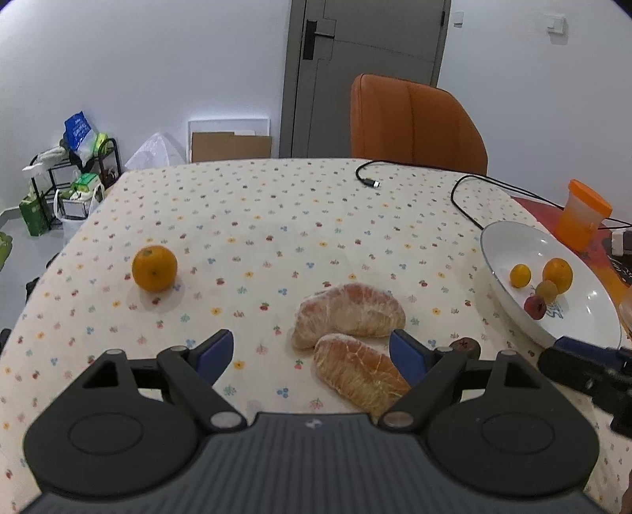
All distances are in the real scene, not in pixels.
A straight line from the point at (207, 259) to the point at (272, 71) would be 1.47 m long.
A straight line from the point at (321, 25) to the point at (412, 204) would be 1.40 m long.
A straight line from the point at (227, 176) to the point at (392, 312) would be 0.30 m long.
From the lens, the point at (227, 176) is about 0.39 m away.
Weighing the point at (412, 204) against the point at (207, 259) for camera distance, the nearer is the point at (207, 259).
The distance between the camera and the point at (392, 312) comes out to 0.21 m.
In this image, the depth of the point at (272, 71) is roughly 1.31 m.
